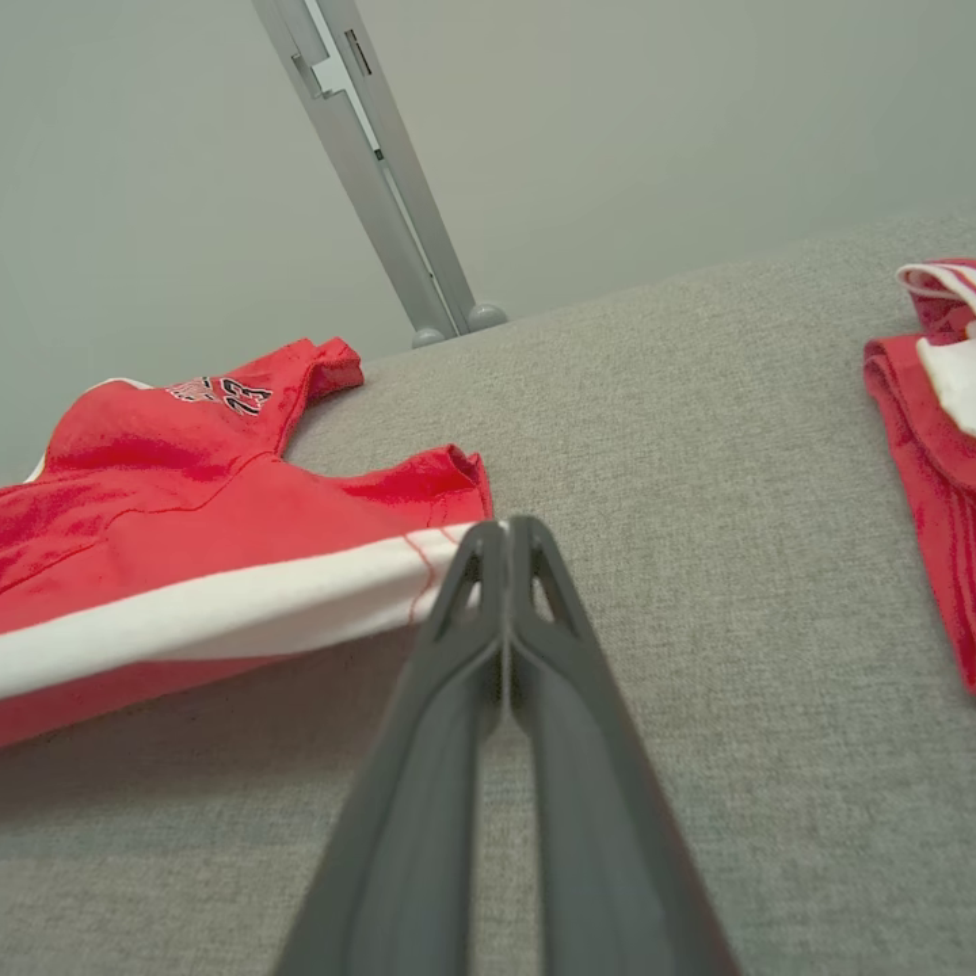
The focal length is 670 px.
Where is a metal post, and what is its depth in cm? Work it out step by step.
Position in the image: (377, 164)
Endpoints: (338, 180), (412, 145)
Apparent size = sqrt((412 - 338)^2 + (180 - 145)^2) = 82 px
True size ≈ 7.6 cm
Depth = focal length * true size / apparent size = 670 * 7.6 / 82 = 62.1 cm
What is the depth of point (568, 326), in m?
0.332
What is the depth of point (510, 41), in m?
0.541
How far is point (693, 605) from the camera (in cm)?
17.4
